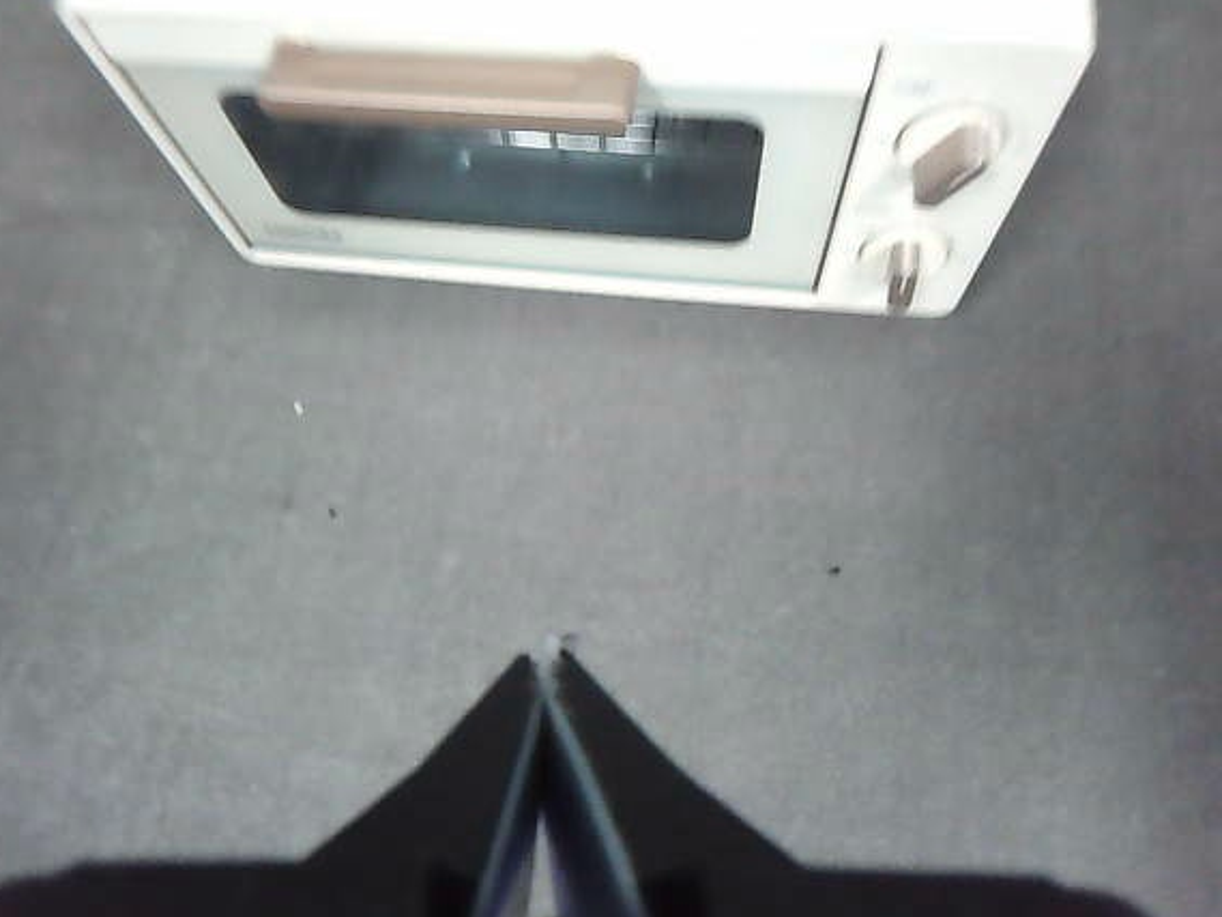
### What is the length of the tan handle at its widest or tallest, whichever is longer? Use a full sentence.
Lengthwise, the tan handle comes in at around 5.1 inches.

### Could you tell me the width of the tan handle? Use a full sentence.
The span of the tan handle from edge to edge is 0.9 inches.

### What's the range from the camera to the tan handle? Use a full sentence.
From the viewpoint of this photo, the tan handle is 13.2 inches away.

